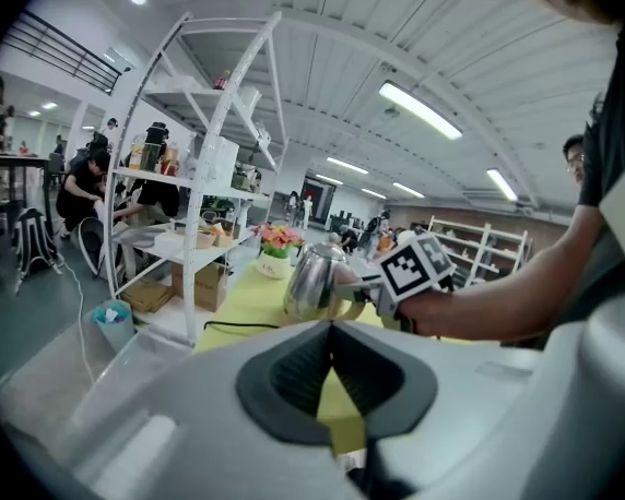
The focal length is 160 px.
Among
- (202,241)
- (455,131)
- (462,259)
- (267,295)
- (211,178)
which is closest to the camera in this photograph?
(267,295)

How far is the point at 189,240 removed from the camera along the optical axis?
24.29 inches

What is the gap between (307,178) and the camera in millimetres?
5313

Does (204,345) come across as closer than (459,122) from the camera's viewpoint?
Yes

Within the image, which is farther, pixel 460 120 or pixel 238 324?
pixel 460 120

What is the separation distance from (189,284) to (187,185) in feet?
1.443

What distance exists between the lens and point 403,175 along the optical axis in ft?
14.050

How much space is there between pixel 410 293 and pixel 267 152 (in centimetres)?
164.0

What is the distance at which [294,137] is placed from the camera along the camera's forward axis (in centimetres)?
405.3

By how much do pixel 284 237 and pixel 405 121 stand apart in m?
2.988

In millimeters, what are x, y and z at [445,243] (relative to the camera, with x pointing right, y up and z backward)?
(4000, 137, -4122)

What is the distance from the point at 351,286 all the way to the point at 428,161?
4214mm

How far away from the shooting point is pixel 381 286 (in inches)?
9.18

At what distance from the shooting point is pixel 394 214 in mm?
6025

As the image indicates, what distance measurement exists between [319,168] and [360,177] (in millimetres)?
1365

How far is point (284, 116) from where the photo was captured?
2.987 meters

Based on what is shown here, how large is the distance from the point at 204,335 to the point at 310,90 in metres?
3.211

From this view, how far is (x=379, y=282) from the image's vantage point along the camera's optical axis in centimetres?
24.1

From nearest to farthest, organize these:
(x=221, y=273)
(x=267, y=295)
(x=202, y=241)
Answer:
(x=267, y=295), (x=202, y=241), (x=221, y=273)

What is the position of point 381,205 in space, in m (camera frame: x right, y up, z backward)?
(2.354, 1.502, -5.198)

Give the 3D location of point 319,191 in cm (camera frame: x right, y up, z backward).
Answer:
(22.5, 195.3, -528.9)

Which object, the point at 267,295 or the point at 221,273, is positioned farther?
the point at 221,273

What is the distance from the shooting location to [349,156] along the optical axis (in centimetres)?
439.3
